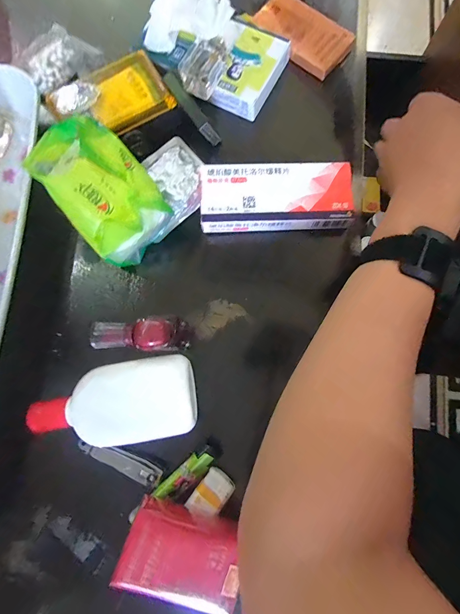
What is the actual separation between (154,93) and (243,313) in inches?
8.60

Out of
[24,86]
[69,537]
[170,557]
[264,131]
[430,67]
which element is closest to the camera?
[170,557]

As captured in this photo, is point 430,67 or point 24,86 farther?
point 430,67

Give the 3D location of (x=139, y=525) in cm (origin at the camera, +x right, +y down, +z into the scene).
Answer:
(-6.1, 15.2, 22.4)

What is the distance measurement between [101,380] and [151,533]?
116mm

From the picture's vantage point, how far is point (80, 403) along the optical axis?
0.259 m

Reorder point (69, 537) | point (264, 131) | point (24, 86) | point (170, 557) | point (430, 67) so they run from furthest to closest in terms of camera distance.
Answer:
point (430, 67) → point (264, 131) → point (24, 86) → point (69, 537) → point (170, 557)

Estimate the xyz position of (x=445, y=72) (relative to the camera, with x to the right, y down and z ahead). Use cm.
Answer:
(40.0, -43.5, 51.5)

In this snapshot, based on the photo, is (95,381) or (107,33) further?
(107,33)

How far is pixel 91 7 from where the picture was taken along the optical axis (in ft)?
1.683

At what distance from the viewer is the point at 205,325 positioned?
0.279 m

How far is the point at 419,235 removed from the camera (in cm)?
18.8

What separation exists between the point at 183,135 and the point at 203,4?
0.384 feet

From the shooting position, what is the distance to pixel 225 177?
0.270 m

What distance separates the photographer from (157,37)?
287 millimetres

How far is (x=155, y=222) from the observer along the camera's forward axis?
253 millimetres

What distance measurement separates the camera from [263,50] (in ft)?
0.946

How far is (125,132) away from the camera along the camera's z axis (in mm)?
282

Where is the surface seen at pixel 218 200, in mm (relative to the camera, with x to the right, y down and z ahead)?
(-9, -95, 268)

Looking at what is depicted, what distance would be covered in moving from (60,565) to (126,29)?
75.8cm

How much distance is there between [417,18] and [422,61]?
0.260 metres

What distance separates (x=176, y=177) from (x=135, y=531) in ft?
0.946

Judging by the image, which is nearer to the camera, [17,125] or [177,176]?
[177,176]
